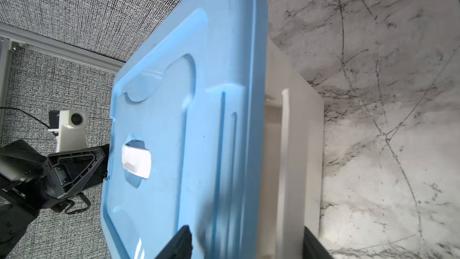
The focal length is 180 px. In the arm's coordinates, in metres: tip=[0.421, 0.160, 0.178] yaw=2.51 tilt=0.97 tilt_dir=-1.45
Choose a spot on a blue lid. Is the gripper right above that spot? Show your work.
Blue lid: at (187, 107)
Where the gripper would land: (242, 236)
Error right in the image ≈ -0.032 m
Error up in the image ≈ 0.071 m
Image right, in the arm's axes = (cos(yaw), sin(yaw)) = (cos(2.51), sin(2.51)) = (-0.807, 0.590)
Image up, in the arm's axes = (-sin(yaw), cos(yaw)) = (-0.590, -0.807)
Move = error right * image right + error up * image up = -0.032 * (-0.807, 0.590) + 0.071 * (-0.590, -0.807) = (-0.016, -0.076) m
Target = tip + move = (0.421, 0.160) + (-0.016, -0.076) = (0.405, 0.084) m
Distance to move = sqrt((-0.016)^2 + (-0.076)^2) = 0.078 m
Lined up (within 0.02 m)? 0.078 >= 0.02, so no
